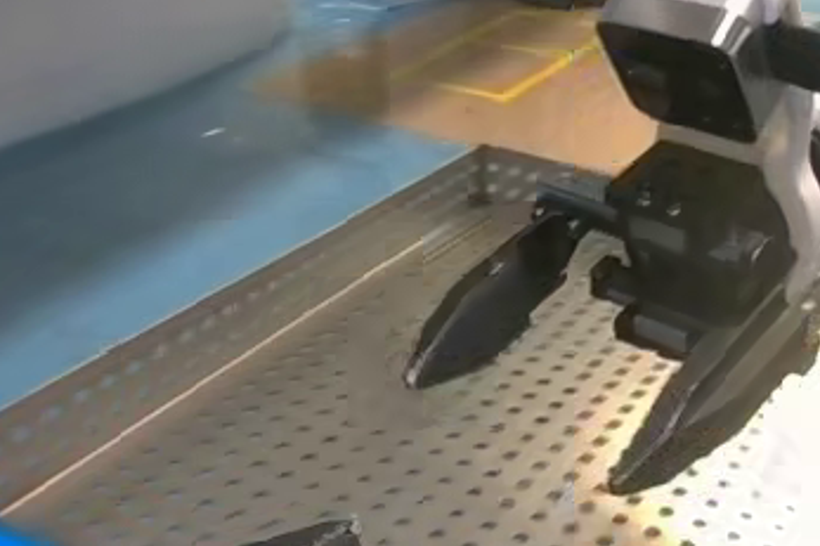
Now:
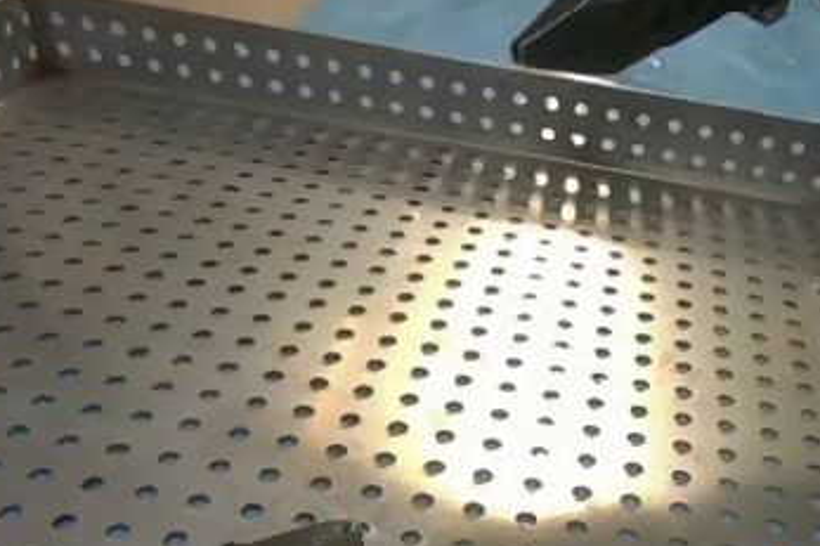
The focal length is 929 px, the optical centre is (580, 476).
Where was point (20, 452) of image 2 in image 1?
[431, 468]
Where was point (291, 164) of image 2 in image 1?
hidden
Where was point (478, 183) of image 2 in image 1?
hidden
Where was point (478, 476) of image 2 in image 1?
[731, 537]
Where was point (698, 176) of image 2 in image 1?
out of view
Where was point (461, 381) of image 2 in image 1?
[733, 468]
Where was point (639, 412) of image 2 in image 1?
out of view
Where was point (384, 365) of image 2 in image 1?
hidden
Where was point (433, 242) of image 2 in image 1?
hidden
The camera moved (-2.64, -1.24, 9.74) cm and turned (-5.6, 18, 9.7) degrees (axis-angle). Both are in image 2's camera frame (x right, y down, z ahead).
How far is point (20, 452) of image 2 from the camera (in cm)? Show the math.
Match in image 1: (431, 468)
Lens distortion: too large to triangulate
Depth ≈ 25.3 cm
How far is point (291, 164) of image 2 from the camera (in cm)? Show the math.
Match in image 1: hidden, so can't triangulate
Depth ≈ 39.7 cm
